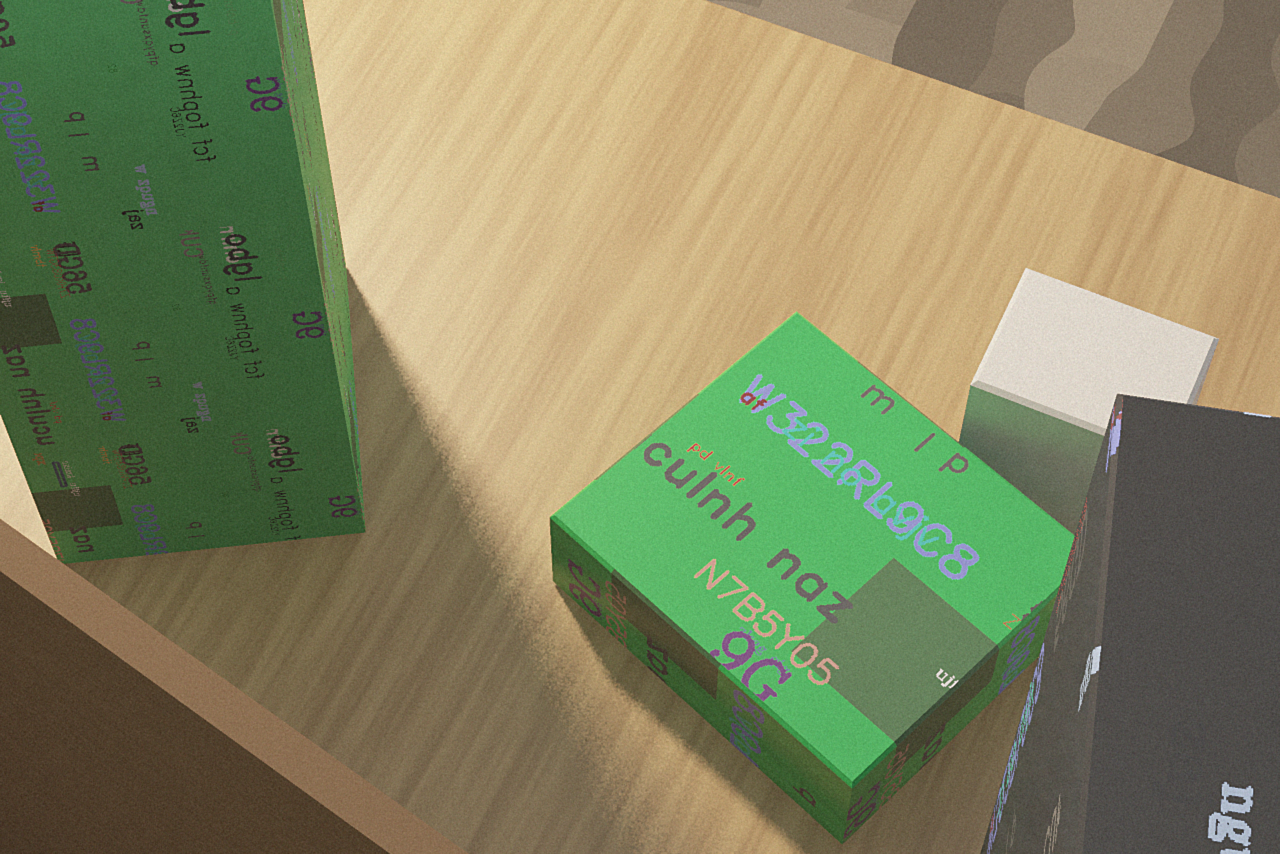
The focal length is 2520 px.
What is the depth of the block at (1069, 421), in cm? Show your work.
Real size ≈ 4.4 cm
Opposite edges: (1032, 501), (1125, 305)
Size in the image = √((1125 - 1032)² + (501 - 305)²) = 217 px
Depth = focal length × real size / size in the image = 2520 × 4.4 / 217 = 51.1 cm
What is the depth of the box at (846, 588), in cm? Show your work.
Real size ≈ 8.4 cm
Opposite edges: (664, 422), (980, 710)
Size in the image = √((980 - 664)² + (710 - 422)²) = 428 px
Depth = focal length × real size / size in the image = 2520 × 8.4 / 428 = 49.5 cm
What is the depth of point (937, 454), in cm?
49.9
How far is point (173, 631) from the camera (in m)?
0.51
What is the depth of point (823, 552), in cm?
48.7
